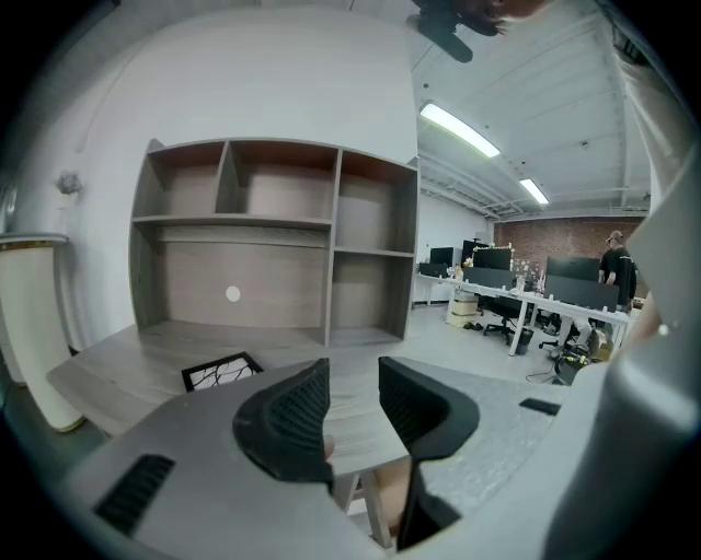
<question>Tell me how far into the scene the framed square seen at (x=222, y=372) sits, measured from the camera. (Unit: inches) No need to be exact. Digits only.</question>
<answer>10</answer>
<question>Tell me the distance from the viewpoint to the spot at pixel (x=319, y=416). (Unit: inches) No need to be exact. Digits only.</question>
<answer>3</answer>
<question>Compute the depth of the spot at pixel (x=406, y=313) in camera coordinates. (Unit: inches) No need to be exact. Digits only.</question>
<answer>20</answer>
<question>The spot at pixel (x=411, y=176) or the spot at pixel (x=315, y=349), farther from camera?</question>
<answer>spot at pixel (x=411, y=176)</answer>
